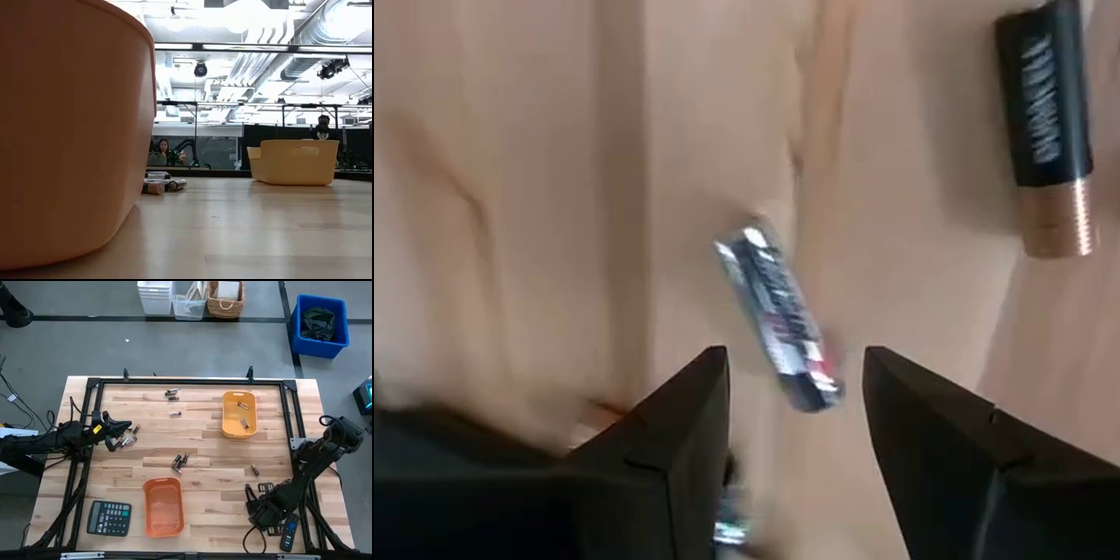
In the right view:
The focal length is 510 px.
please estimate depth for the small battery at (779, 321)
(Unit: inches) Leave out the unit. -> 4.9
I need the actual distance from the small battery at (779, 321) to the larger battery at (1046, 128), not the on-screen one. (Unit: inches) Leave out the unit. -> 2.7
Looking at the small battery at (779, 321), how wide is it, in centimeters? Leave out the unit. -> 1.4
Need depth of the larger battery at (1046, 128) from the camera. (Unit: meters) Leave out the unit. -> 0.097
